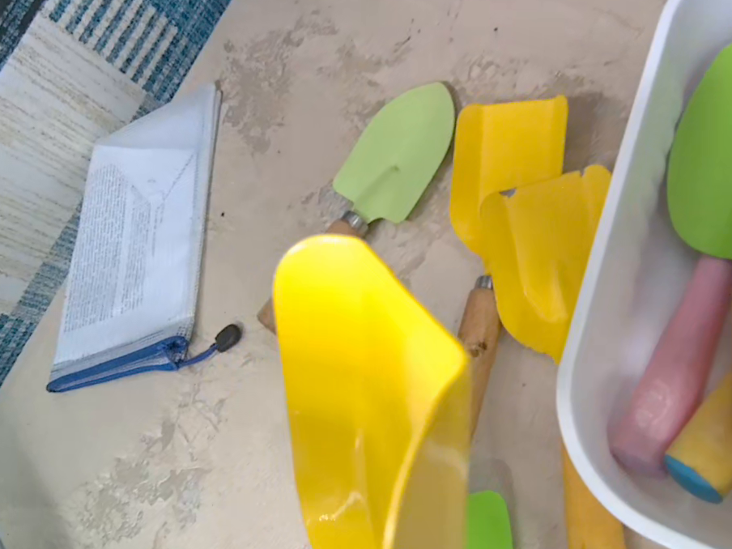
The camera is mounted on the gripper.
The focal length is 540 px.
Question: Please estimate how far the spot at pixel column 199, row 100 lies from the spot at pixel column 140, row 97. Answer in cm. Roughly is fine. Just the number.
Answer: 12

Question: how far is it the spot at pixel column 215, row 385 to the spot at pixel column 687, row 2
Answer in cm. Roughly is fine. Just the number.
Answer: 35

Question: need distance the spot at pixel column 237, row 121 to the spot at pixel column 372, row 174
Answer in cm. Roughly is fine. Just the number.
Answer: 17

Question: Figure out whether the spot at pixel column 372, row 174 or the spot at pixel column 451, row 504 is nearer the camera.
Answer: spot at pixel column 451, row 504

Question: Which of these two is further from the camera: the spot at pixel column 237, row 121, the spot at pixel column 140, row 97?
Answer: spot at pixel column 140, row 97

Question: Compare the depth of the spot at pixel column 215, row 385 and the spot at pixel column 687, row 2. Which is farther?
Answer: spot at pixel column 215, row 385

